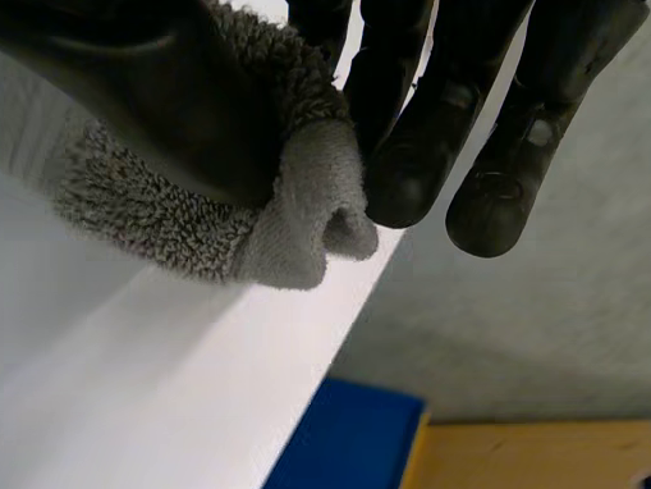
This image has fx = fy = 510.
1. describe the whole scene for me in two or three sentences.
a black robotic hand is at the top of the view, with a grey fuzzy cloth by its thumb over a white surface. past the edge of that surface there's a plain grey area, with a flat blue thing and something yellowish-orange along the bottom.
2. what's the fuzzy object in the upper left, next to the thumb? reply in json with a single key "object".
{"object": "grey cloth"}
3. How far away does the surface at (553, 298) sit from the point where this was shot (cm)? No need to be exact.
79 cm.
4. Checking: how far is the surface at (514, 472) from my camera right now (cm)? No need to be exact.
92 cm.
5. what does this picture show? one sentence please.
a black robot hand with a fluffy grey cloth at its thumb, above the edge of a white surface.
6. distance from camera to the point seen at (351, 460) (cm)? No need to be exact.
104 cm.
